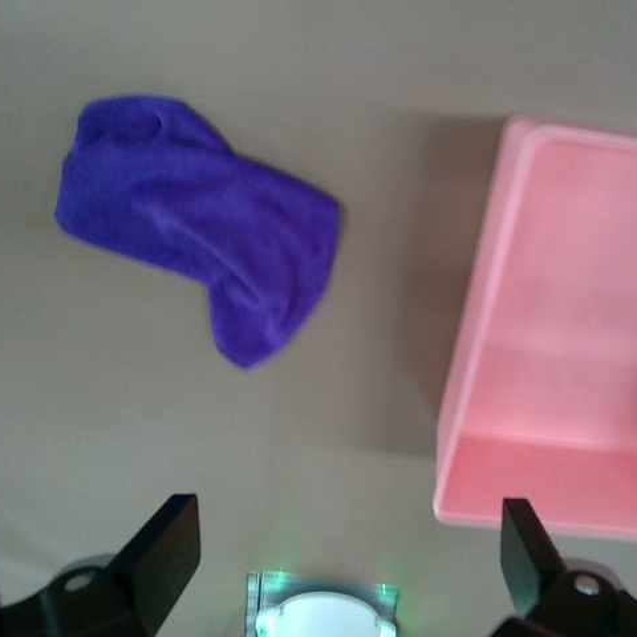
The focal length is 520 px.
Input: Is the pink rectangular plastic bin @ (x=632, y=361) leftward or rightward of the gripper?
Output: Right.
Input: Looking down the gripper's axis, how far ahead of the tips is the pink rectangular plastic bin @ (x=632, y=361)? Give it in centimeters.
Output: 29.6 centimeters.
